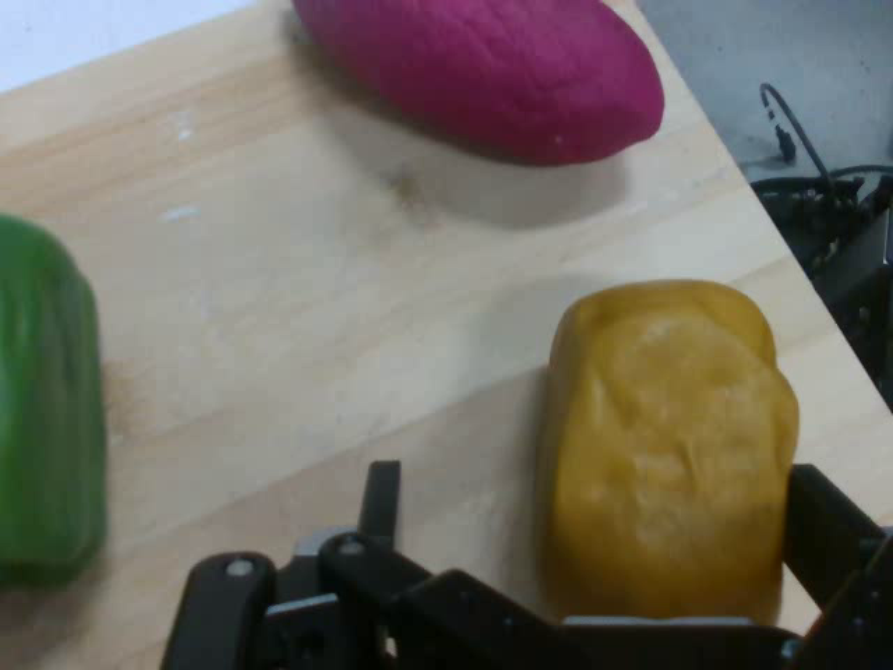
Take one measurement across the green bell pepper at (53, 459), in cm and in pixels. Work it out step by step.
True size ~ 7.5 cm
Opposite edges: (53, 236), (53, 584)
Apparent size = 584 - 236 = 348 px
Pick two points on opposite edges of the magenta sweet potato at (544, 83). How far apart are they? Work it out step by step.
True size ~ 8.6 cm
Opposite edges: (356, 83), (660, 83)
Apparent size = 660 - 356 = 304 px
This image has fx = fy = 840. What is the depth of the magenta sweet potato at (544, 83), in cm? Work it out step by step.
Distance from the camera = focal length * true size / apparent size = 840 * 8.6 / 304 = 23.8 cm
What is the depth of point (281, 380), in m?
0.232
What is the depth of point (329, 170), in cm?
25.3
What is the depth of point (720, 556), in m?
0.162
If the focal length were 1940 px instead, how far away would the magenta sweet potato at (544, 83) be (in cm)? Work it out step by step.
Distance from the camera = focal length * true size / apparent size = 1940 * 8.6 / 304 = 54.9 cm
